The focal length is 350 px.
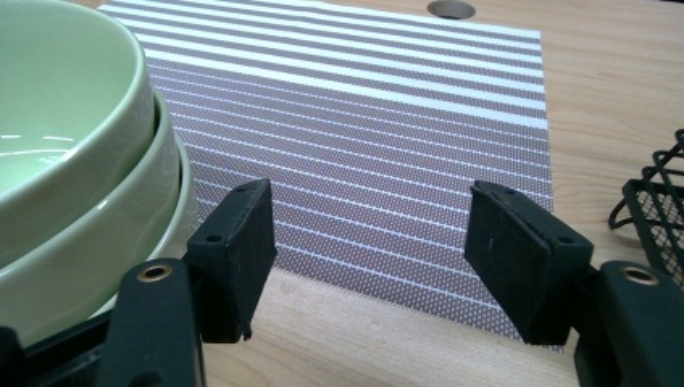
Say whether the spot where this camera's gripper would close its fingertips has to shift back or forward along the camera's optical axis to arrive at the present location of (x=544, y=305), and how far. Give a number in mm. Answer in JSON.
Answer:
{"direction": "back", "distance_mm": 39}

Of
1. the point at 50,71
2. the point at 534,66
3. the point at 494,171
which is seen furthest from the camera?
the point at 534,66

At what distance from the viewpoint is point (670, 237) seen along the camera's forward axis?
0.494ft

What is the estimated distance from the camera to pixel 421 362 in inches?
5.78

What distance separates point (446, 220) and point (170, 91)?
9.05 inches

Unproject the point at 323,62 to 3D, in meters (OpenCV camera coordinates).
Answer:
(-0.015, -0.112, 0.299)

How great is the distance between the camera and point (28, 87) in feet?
0.465

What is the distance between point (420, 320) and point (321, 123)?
0.147m

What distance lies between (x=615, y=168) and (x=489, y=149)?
0.076 meters

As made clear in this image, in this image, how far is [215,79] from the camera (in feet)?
0.932

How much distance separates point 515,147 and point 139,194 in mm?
216

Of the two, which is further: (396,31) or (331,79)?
(396,31)

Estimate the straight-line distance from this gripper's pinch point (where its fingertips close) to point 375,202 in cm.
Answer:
8.9

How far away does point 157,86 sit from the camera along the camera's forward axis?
0.918ft

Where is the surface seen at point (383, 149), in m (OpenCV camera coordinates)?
(0.028, -0.029, 0.229)

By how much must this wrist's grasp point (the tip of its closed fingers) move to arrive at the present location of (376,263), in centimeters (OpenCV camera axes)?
(0.9, 2.9, 6.4)

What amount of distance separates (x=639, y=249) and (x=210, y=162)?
24.6 centimetres

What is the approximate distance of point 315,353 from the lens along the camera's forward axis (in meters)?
0.149

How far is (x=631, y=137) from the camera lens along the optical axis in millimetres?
233

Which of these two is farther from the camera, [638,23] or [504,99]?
[638,23]

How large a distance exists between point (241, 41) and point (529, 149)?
0.262 metres

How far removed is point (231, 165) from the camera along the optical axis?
0.727 ft

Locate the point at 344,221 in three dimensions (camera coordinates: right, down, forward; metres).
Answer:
(0.002, 0.015, 0.193)

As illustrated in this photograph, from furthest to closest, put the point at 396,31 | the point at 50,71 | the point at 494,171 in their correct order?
the point at 396,31 → the point at 494,171 → the point at 50,71

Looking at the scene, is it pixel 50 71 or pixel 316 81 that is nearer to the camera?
pixel 50 71

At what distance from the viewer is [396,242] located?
184 mm

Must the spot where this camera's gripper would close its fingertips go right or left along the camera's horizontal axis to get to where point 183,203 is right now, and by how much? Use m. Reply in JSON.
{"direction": "left", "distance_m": 0.063}
